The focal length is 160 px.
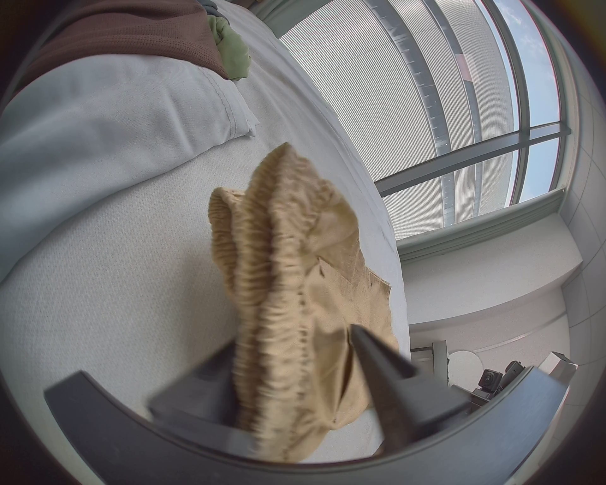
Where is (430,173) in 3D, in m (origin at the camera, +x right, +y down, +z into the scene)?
(1.032, -0.569, 1.058)

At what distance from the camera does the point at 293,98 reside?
29.2 cm

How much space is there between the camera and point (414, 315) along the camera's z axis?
5.053ft

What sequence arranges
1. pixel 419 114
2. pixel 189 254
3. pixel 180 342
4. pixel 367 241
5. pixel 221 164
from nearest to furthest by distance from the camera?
pixel 180 342 < pixel 189 254 < pixel 221 164 < pixel 367 241 < pixel 419 114

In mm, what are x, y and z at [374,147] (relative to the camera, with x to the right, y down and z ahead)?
(558, -748, 1112)

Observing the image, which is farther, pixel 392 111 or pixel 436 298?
pixel 436 298

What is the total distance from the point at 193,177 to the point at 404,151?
1.49m

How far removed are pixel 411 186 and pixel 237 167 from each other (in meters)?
1.49

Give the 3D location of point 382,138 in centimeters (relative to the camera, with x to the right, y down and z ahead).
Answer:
(60.1, -79.1, 103.6)

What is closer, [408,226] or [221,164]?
[221,164]

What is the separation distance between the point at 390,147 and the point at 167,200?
57.32 inches

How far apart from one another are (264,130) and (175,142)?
135mm

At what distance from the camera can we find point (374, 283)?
34.0 centimetres

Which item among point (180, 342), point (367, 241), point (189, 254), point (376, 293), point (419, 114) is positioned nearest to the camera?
point (180, 342)

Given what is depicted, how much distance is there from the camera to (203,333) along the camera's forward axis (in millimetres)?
81

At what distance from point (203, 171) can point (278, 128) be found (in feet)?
0.50

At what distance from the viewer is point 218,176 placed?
11.9cm

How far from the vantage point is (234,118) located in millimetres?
117

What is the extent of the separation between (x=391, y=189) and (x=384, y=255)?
936 millimetres

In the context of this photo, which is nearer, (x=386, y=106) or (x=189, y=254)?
(x=189, y=254)

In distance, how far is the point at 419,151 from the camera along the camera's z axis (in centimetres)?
104.5

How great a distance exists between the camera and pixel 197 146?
0.319ft

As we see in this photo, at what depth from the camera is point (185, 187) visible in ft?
0.31
